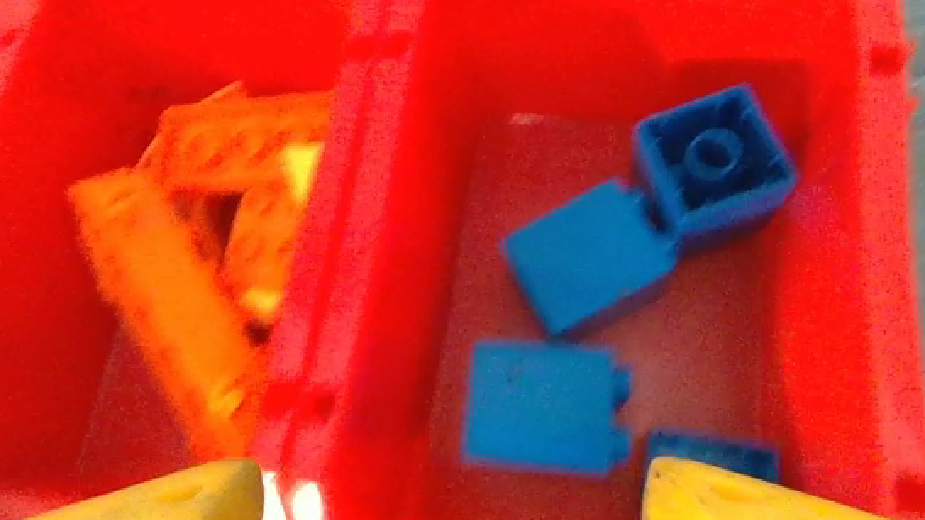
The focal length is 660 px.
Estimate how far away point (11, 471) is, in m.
0.199
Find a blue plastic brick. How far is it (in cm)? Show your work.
Pixel: (544, 400)
Edge pixels: (468, 402), (615, 413)
Size in the image = √((615 − 468)² + (413 − 402)²) = 147 px
Real size ≈ 3.8 cm
Depth = focal length × real size ÷ size in the image = 660 × 3.8 ÷ 147 = 17.1 cm
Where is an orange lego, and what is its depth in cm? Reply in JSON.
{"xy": [165, 290], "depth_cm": 19.5}
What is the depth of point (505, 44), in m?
0.197
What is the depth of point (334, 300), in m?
0.146
